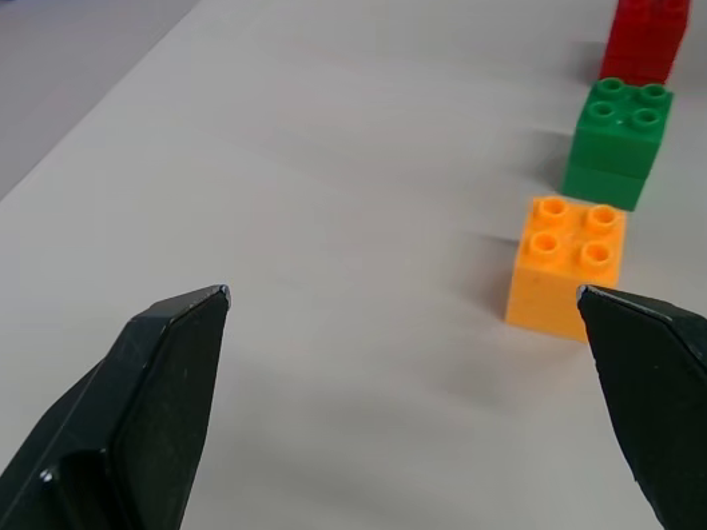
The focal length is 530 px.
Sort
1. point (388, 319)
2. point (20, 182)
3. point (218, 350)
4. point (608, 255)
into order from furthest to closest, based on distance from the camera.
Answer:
1. point (20, 182)
2. point (388, 319)
3. point (608, 255)
4. point (218, 350)

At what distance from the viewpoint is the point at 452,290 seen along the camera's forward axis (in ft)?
0.65

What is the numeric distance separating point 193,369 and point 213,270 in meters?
0.14

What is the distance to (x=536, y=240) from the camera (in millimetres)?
163

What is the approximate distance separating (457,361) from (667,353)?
10.8 centimetres

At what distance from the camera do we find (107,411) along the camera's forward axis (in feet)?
0.20

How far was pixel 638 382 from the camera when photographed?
8.2cm

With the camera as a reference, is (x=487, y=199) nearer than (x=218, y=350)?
No

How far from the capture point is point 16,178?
278 mm

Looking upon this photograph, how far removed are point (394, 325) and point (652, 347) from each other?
0.12 meters

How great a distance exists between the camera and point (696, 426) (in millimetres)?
68

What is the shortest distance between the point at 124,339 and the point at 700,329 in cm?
8.1

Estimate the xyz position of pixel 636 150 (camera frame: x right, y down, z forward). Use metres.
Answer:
(0.102, -0.042, 0.189)

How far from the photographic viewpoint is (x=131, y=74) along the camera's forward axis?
32.2cm

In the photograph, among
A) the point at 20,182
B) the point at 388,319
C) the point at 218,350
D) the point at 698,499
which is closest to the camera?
the point at 698,499

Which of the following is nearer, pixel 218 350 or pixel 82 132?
pixel 218 350

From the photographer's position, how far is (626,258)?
0.647 ft

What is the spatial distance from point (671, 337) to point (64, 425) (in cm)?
8.1

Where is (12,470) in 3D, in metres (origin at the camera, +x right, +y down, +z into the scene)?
(-0.038, 0.023, 0.059)

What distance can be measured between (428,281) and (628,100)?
10.2 centimetres

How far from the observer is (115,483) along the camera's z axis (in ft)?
0.20

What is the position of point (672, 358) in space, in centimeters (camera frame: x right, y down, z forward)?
(4.5, 1.3, 7.3)

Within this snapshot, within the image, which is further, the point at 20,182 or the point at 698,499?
the point at 20,182
